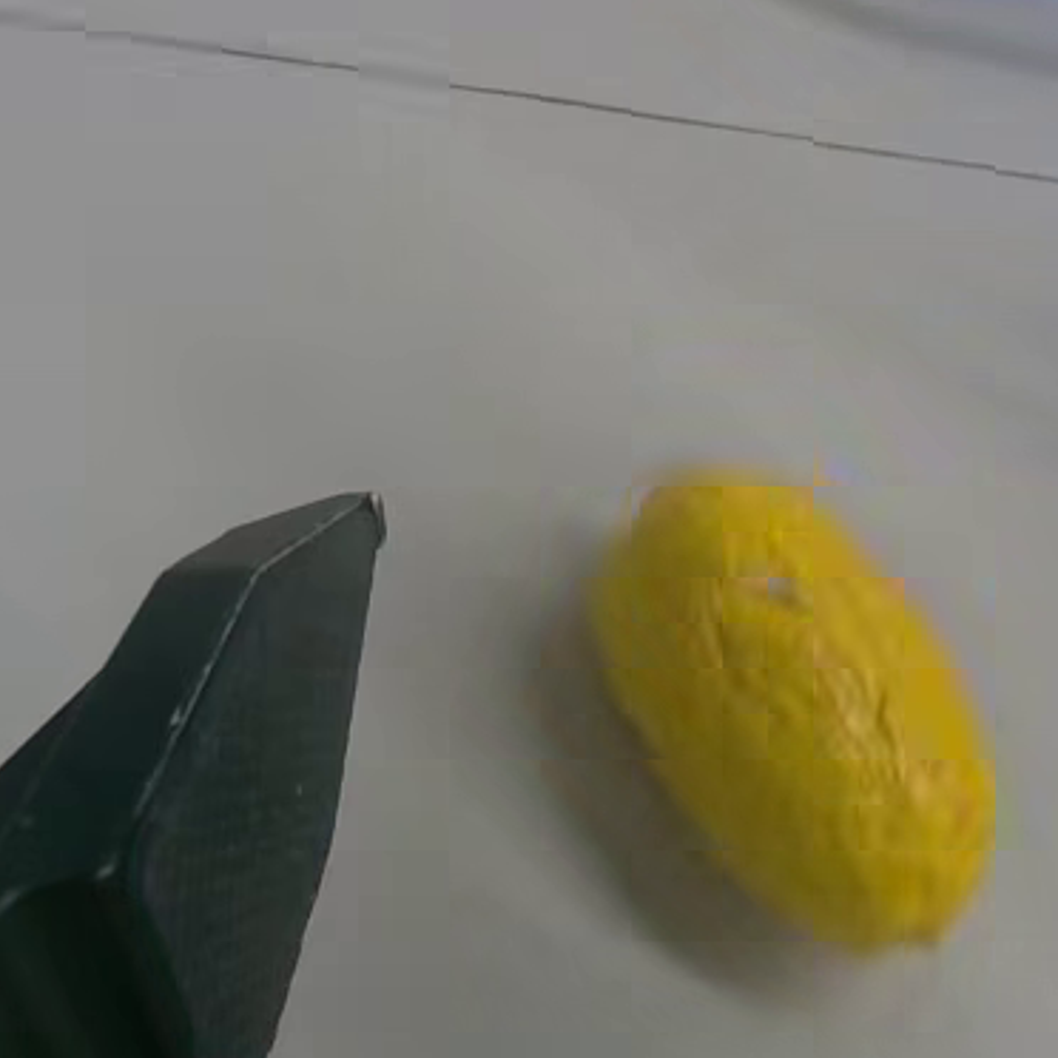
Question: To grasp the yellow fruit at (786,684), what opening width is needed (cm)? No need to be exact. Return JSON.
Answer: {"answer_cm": 4}

